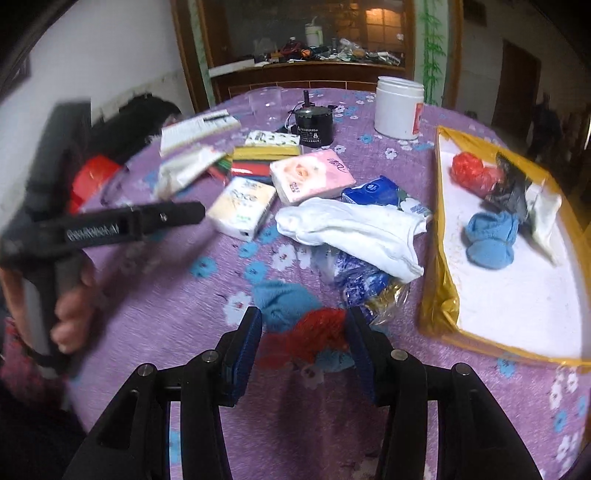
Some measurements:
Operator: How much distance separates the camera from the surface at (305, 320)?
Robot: 11.9 centimeters.
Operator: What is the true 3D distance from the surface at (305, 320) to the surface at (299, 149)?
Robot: 21.4 centimeters.
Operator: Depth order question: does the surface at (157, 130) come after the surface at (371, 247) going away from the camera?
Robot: Yes.
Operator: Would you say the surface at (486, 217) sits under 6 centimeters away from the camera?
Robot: No.
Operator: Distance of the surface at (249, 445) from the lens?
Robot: 9.8 centimeters.
